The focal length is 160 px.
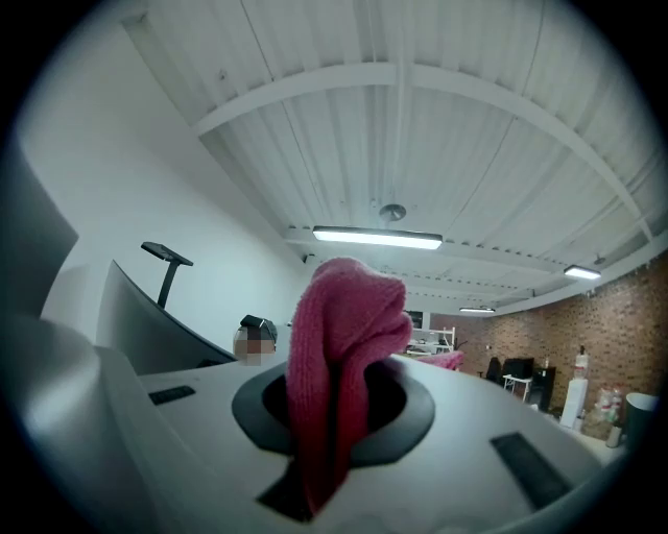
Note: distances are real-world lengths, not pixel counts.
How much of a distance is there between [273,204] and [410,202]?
1513 mm

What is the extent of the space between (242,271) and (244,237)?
358 mm

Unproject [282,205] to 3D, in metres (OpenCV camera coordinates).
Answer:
(-0.624, -0.727, 1.742)

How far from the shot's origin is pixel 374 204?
1.504 metres

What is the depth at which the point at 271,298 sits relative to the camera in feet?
6.760

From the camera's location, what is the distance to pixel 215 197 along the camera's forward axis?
3.487ft

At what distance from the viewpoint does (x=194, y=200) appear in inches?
35.13

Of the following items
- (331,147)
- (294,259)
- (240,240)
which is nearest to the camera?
(331,147)

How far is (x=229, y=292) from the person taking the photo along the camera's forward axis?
1352 mm

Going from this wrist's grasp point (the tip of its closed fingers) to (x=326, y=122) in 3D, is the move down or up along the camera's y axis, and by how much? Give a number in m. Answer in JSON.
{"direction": "up", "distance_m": 1.011}

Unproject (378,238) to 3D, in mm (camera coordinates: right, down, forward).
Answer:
(397, -268, 1408)

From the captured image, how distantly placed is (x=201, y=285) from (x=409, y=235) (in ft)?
5.935

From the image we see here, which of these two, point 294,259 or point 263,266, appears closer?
point 263,266

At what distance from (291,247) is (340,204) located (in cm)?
117.8

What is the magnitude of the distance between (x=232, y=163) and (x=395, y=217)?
1.490m

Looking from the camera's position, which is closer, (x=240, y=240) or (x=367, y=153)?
(x=367, y=153)

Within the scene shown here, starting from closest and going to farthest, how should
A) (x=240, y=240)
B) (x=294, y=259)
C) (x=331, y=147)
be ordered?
(x=331, y=147) → (x=240, y=240) → (x=294, y=259)

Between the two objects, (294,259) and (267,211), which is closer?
(267,211)

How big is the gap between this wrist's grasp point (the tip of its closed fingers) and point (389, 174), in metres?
1.381

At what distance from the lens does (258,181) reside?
4.634ft

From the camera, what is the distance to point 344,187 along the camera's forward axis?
135.3cm

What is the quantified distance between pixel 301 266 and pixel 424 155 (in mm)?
2444

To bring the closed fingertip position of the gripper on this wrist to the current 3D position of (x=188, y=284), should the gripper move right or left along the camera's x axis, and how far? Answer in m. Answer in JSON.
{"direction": "left", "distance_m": 1.109}

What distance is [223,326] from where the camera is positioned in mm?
1295

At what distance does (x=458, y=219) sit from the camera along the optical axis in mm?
1386

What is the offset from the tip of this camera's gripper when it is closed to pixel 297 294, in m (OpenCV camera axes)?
(-0.681, 0.452, 2.743)

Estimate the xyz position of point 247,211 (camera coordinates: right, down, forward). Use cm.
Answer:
(-89.7, -57.9, 145.0)
